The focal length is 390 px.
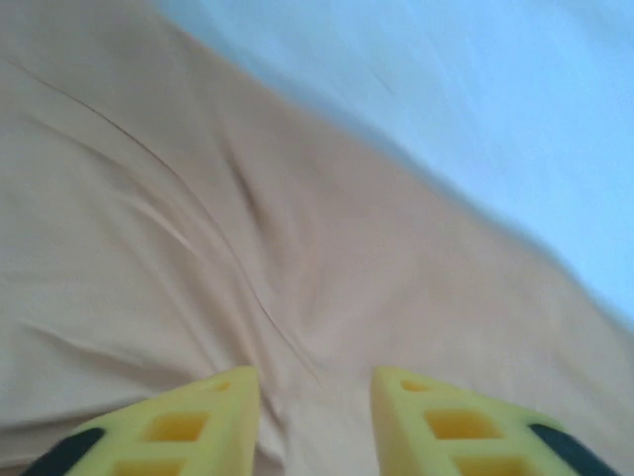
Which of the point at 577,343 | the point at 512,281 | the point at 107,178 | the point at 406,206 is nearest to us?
the point at 107,178

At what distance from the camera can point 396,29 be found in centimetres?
17.2

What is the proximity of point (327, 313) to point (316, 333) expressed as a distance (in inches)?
0.47

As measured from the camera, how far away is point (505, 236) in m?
0.211

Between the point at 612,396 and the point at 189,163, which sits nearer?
the point at 189,163

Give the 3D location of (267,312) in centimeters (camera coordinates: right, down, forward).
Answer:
(-2.1, 3.6, 19.0)

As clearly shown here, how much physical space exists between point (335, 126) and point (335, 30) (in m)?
0.040

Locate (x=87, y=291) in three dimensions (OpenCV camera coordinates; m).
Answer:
(-0.098, 0.023, 0.169)

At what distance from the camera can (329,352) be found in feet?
0.667

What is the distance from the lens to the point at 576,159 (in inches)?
8.25

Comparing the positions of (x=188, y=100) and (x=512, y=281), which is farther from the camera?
(x=512, y=281)

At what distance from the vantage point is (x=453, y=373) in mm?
225

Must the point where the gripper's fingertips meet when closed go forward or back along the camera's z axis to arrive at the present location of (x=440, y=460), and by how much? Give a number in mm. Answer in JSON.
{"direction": "back", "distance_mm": 38}

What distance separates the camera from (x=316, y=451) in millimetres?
216

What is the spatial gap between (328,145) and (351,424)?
15.3cm

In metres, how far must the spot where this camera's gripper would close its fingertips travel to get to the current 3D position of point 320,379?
0.120

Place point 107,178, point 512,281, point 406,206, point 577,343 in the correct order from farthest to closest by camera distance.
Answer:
point 577,343
point 512,281
point 406,206
point 107,178

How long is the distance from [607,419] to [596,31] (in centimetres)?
24.7

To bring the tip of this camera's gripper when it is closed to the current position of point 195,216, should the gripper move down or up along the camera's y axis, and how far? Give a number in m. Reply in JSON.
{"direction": "up", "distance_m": 0.045}

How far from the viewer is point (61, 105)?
15.1 cm

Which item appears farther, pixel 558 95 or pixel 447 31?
pixel 558 95

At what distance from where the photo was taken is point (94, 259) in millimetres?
167

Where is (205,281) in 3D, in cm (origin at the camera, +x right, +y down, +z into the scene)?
(-4.9, 1.9, 18.0)

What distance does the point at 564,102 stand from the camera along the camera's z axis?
200 mm

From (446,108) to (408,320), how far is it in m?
0.110

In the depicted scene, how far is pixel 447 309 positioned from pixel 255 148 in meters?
0.134

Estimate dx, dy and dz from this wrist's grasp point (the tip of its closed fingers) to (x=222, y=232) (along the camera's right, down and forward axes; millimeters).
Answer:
(-41, -38, 84)
